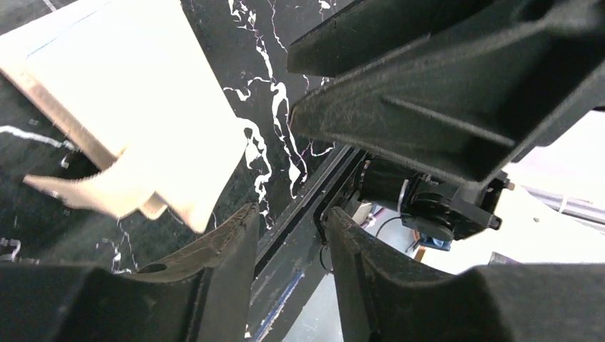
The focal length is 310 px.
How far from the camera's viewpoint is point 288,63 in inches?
5.88

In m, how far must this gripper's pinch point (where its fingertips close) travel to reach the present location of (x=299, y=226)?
0.175

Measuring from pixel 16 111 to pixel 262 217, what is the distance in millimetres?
179

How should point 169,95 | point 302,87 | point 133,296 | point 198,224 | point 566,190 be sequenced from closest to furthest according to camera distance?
1. point 133,296
2. point 169,95
3. point 198,224
4. point 302,87
5. point 566,190

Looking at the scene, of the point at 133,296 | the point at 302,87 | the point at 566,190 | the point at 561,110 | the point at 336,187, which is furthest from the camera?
the point at 566,190

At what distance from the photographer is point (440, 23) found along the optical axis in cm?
13.6

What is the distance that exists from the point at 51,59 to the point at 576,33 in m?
0.163

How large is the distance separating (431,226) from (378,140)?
226 mm

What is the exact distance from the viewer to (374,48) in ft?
0.472

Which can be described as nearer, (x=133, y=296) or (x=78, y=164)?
(x=133, y=296)

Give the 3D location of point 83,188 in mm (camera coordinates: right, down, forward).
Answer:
(-81, 5, 116)

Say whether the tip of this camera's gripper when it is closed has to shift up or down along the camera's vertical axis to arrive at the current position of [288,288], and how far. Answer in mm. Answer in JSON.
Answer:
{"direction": "down", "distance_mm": 108}

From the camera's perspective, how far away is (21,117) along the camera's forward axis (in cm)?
12.2

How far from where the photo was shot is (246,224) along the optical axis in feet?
0.370

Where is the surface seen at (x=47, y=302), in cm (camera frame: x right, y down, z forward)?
(-2.5, 1.3, 3.1)

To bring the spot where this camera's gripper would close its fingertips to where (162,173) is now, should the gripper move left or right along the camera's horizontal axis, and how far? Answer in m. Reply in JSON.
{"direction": "left", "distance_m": 0.058}

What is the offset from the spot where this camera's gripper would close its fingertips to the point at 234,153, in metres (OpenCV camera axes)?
(-0.036, -0.030, 0.041)

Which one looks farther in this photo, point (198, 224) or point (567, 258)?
point (567, 258)

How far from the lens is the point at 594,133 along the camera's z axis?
45.6cm

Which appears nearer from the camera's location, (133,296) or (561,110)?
(133,296)

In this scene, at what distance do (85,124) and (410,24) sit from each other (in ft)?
0.455

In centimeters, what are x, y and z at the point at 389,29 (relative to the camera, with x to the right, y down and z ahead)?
(4.1, -6.5, 13.8)

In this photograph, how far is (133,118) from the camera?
125mm

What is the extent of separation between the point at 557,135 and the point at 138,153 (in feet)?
0.540

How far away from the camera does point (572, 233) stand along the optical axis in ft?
0.936

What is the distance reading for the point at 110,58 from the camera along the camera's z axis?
11.8cm

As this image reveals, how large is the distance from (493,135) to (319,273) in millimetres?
316
